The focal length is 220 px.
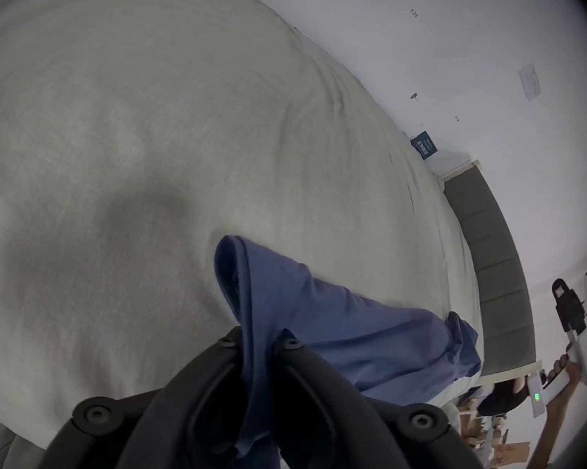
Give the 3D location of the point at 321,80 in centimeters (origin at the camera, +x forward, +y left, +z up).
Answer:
(32.7, -5.8, 27.2)

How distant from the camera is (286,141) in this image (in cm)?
18.2

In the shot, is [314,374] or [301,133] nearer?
[314,374]

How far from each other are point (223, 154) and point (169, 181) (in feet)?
0.144

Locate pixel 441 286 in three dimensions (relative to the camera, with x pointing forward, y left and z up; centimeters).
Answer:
(40.6, -32.9, -11.1)

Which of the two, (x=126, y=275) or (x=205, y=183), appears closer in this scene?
(x=126, y=275)

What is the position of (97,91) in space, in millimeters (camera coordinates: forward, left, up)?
(77, 118, 91)

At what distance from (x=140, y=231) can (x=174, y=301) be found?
3.6 centimetres

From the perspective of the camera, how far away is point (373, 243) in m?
0.226

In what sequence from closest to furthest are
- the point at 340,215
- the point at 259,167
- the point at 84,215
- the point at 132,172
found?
the point at 84,215 → the point at 132,172 → the point at 259,167 → the point at 340,215

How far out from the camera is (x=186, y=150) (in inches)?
4.40

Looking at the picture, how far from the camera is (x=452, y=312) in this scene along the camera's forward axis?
1.345 ft

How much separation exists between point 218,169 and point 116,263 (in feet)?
0.263

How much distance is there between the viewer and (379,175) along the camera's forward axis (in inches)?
12.42

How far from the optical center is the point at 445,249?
537mm

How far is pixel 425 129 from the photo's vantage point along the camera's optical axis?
3.344 feet

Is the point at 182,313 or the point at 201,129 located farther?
the point at 201,129

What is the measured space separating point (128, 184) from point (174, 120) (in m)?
0.057

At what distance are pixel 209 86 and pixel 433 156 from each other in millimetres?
1443

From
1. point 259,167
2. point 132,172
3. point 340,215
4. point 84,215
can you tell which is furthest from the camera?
point 340,215

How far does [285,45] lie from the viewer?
0.310m

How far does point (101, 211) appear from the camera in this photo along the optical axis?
7.1 cm

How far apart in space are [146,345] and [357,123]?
40.8cm
